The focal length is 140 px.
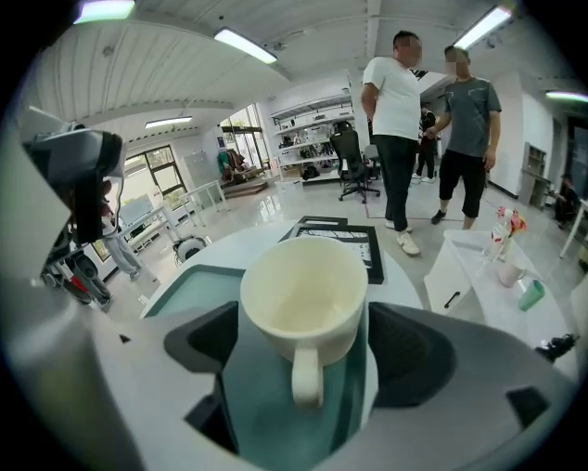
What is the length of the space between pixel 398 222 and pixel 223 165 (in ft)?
20.36

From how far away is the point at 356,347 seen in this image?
0.342 feet

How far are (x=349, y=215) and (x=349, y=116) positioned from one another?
2.22 meters

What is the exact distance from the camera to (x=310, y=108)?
251.6 centimetres

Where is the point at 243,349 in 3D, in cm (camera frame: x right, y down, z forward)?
(-5.7, 12.8, 12.7)

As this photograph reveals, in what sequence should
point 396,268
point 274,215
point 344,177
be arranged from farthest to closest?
point 274,215, point 344,177, point 396,268

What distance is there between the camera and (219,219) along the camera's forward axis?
287.3cm

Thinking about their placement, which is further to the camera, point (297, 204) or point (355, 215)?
point (297, 204)

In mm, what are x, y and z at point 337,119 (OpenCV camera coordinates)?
(870, -2374, 2309)

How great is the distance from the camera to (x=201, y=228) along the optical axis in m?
2.77

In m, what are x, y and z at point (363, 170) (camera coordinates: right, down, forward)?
(0.921, -0.871, 1.659)

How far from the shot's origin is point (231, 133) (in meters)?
5.21

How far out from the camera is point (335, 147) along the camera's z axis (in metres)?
1.73

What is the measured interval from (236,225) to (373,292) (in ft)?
8.02

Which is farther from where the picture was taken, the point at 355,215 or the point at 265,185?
the point at 265,185

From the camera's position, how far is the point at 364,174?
1.71m

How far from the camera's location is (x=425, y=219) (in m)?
1.23

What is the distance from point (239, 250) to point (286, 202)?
2428 mm

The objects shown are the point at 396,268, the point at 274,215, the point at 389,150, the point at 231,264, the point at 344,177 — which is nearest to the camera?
the point at 396,268

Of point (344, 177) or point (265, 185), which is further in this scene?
point (265, 185)

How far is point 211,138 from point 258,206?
457.0 centimetres

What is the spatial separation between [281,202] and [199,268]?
8.593ft

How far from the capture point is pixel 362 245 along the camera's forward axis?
0.21 m
